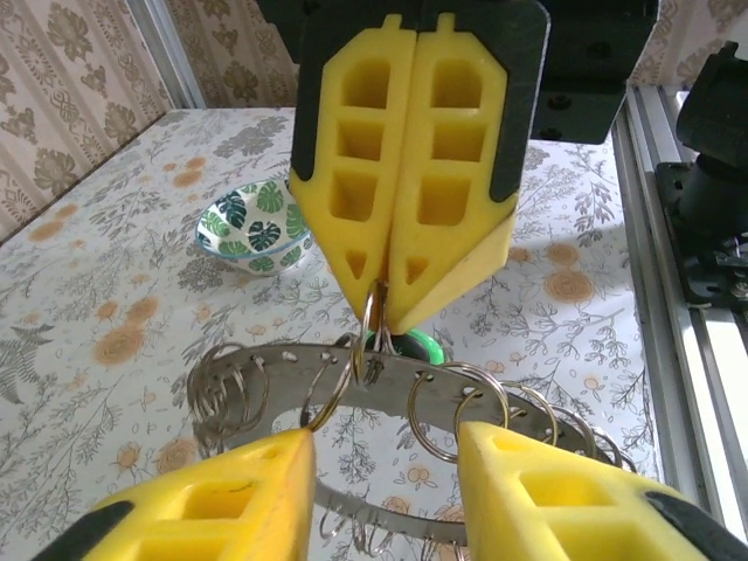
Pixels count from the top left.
The horizontal direction the green key @ [411, 346] must move in the image to reach the flat grey strip @ [292, 368] is left.
If the curved metal strip @ [514, 403] were picked up and set down at the flat grey strip @ [292, 368], it would have traveled across the image to the left.
